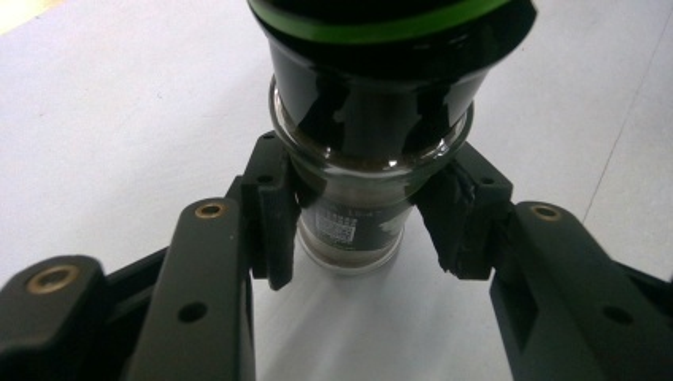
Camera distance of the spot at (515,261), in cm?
~5.5 centimetres

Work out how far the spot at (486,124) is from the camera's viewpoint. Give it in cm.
~16.6 centimetres

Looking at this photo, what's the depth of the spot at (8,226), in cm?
~13.7 centimetres

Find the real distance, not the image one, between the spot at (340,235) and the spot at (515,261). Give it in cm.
~4.4 centimetres

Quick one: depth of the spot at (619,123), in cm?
~16.7 centimetres

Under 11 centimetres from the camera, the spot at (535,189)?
No

